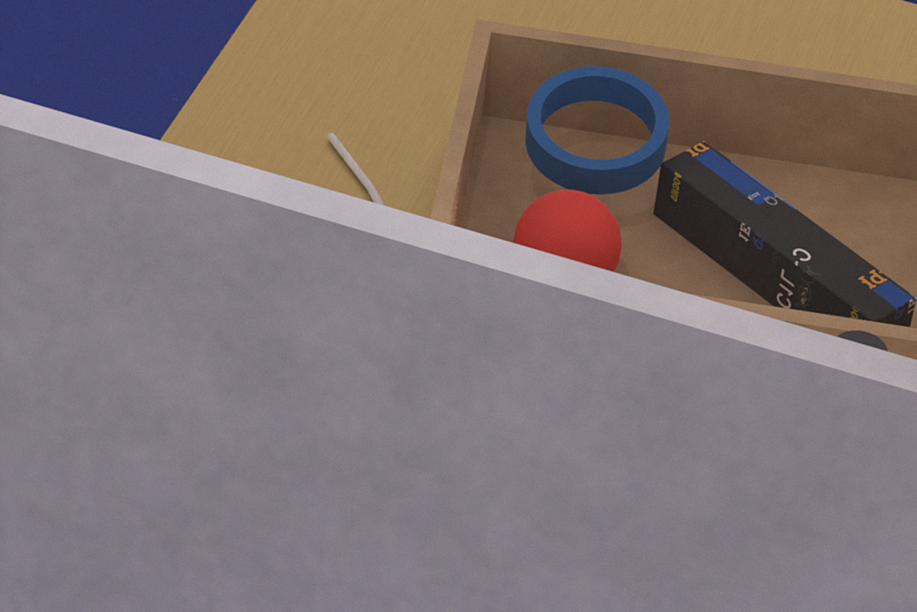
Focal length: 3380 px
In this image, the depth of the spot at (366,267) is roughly 1.50 m.
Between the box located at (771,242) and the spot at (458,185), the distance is 0.21 m.
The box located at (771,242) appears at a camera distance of 2.18 m.
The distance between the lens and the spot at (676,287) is 2.21 m.
